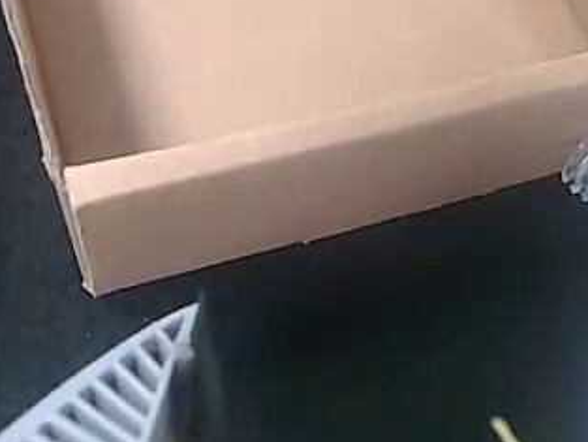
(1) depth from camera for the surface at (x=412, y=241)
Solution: 21.5cm or so.
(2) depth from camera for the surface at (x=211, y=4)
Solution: 23.6cm or so.
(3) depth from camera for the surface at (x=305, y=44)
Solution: 23.4cm or so.
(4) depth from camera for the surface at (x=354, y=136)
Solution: 15.9cm or so.
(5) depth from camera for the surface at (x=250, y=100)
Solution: 22.5cm or so.
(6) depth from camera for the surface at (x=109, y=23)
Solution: 22.9cm or so.
